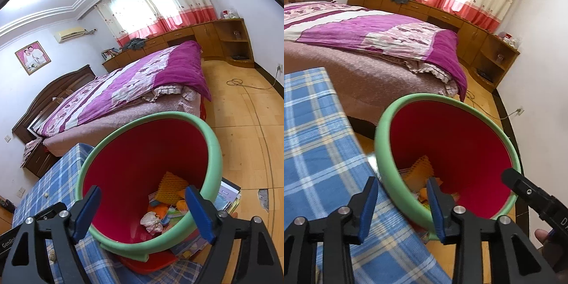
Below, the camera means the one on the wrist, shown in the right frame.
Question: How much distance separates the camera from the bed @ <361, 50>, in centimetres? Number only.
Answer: 53.0

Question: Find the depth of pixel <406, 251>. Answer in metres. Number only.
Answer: 0.137

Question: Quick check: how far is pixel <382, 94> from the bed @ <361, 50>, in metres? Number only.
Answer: 0.227

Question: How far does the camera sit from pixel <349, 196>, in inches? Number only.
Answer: 5.9

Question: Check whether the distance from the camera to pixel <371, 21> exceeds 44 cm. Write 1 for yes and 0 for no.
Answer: 1

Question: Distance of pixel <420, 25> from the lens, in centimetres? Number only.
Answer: 119.5

